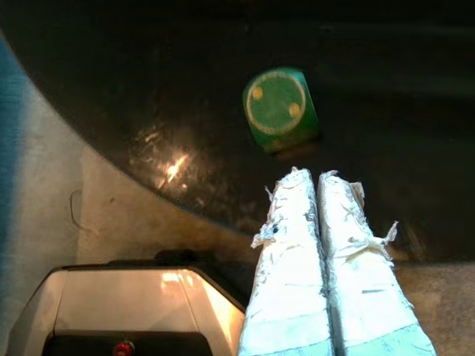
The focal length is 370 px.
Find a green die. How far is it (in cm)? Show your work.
Location: (277, 100)
Edge pixels: (247, 119), (311, 98)
Apparent size = sqrt((311 - 247)**2 + (119 - 98)**2) = 67 px
True size ~ 5.0 cm
Distance = focal length * true size / apparent size = 370 * 5.0 / 67 = 27.6 cm
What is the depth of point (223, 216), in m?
0.334
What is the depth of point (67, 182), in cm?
86.6
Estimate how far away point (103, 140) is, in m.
0.358
